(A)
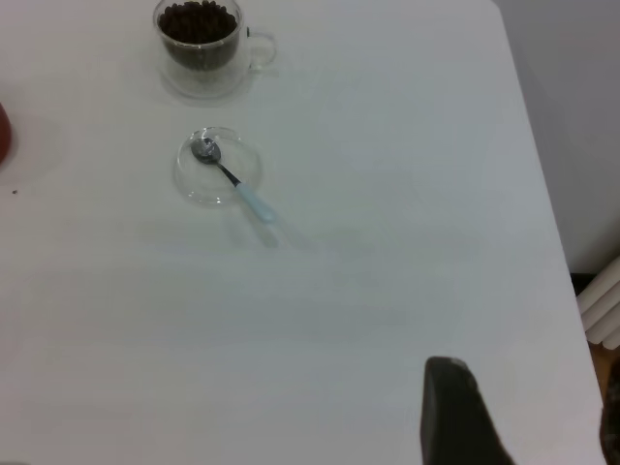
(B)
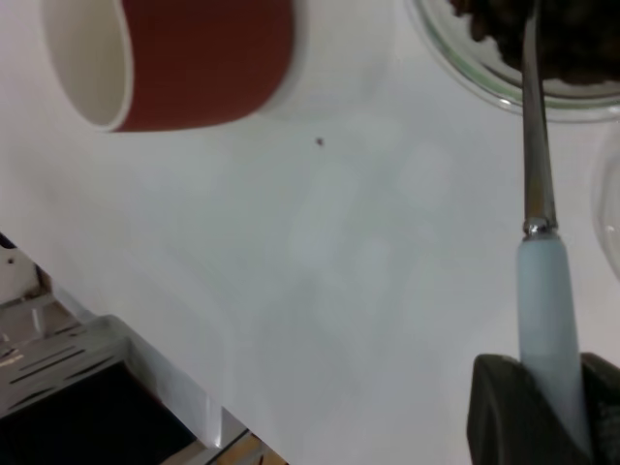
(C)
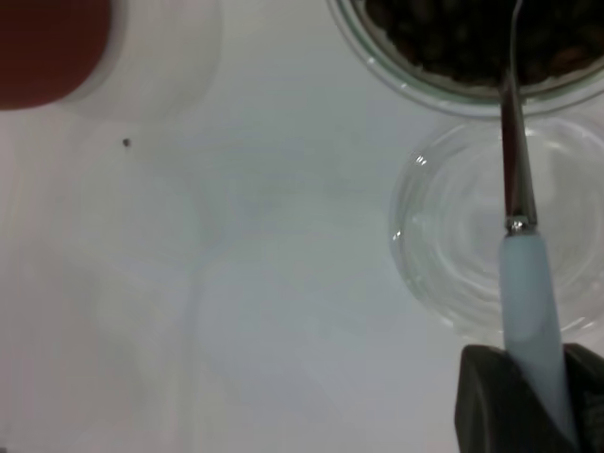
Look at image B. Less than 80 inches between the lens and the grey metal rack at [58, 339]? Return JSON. {"answer": true}
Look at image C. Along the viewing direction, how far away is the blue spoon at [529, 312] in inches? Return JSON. {"answer_in": 4.3}
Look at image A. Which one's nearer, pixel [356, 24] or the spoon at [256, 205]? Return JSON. {"answer": "spoon at [256, 205]"}
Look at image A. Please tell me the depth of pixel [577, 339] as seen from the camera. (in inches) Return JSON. {"answer_in": 19.8}
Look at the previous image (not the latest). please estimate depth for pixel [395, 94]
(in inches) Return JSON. {"answer_in": 10.0}
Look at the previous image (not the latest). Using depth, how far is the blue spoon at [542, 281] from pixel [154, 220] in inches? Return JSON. {"answer_in": 14.4}
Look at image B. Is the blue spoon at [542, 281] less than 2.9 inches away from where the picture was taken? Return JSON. {"answer": false}
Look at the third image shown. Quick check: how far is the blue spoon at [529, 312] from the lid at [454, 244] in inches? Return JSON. {"answer_in": 4.8}
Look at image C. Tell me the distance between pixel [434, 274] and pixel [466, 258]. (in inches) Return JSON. {"answer_in": 0.6}
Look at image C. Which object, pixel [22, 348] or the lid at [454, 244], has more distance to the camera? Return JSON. {"answer": "pixel [22, 348]"}
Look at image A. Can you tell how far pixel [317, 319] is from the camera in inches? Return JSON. {"answer_in": 19.6}
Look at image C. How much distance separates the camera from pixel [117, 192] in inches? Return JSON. {"answer_in": 11.3}
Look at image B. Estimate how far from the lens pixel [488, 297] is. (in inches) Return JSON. {"answer_in": 10.0}
